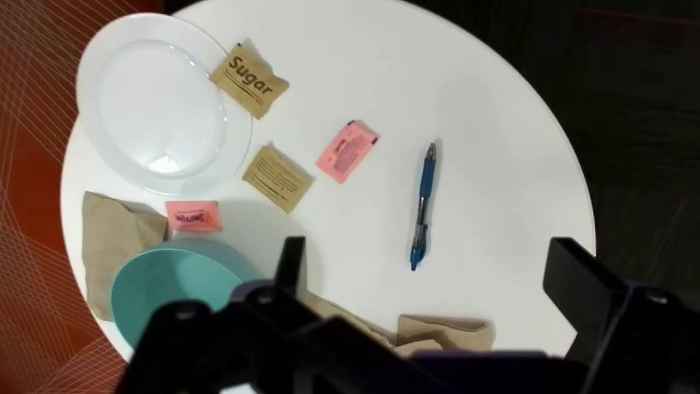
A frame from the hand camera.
Query: Depth reading at point x=148, y=287?
Result: Depth: 52.2 cm.
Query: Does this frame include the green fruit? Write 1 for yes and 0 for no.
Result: 0
